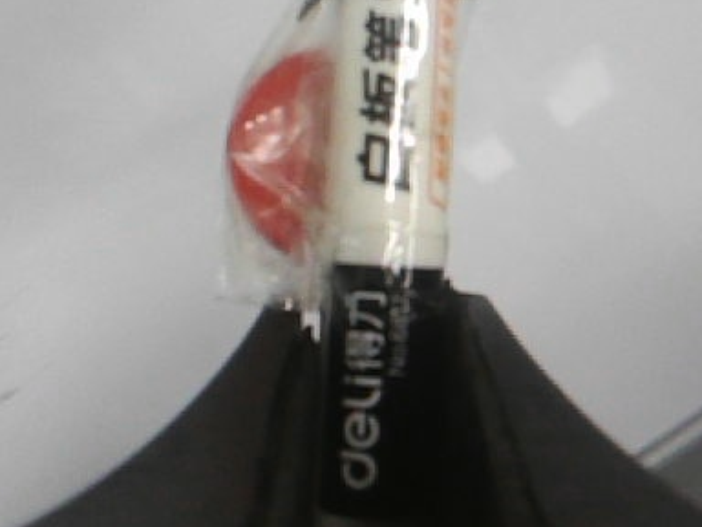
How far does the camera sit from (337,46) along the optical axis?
0.355 feet

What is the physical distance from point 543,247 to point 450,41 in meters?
0.246

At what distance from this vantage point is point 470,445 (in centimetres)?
9.5

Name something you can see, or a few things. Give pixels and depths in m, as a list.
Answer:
- whiteboard (13,30): 0.241 m

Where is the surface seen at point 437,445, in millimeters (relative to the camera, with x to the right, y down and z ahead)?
(10, 21, 110)

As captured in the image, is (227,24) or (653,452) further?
(653,452)

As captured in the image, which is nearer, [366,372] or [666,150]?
[366,372]

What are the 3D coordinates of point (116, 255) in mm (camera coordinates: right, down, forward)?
(-74, -3, 290)

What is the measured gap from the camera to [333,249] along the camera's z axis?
0.109m

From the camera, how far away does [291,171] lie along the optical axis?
0.112m

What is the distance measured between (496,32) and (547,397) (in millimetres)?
215

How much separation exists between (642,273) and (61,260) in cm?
22.6

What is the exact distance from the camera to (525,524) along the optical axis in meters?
0.075

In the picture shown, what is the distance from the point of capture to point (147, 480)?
0.079 metres

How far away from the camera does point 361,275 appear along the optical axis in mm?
107

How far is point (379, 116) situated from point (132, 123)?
0.177m

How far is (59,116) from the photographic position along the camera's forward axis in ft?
0.850

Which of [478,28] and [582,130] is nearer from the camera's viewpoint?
[478,28]
